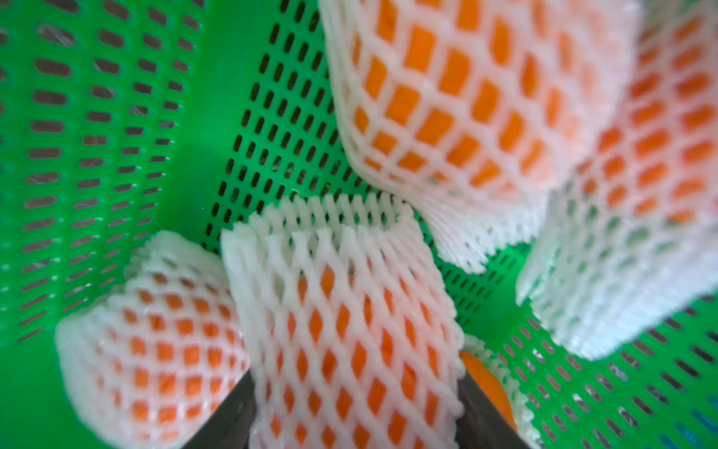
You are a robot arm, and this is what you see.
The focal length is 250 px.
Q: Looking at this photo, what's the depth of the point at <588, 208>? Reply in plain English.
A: 9.2 cm.
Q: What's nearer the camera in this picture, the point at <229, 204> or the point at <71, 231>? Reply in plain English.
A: Should be the point at <71, 231>.
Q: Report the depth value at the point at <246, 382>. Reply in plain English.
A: Its depth is about 6.4 cm.
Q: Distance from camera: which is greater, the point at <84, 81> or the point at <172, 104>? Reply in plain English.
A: Farther: the point at <172, 104>
